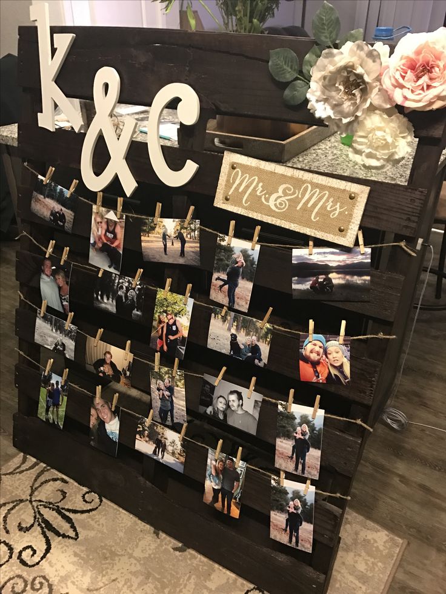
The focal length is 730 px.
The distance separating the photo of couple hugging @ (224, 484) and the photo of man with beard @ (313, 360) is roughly 0.38 metres.
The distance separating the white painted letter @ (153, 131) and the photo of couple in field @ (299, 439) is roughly 0.70 metres.
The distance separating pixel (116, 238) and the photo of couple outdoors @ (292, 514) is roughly 0.71 metres.
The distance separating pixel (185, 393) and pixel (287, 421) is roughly 0.26 metres.
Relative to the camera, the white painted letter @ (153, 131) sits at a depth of 1.47 metres.
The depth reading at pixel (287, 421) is 1.53 metres.
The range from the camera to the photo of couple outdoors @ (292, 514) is 1.57 metres.
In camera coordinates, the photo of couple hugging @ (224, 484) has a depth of 1.64 metres.
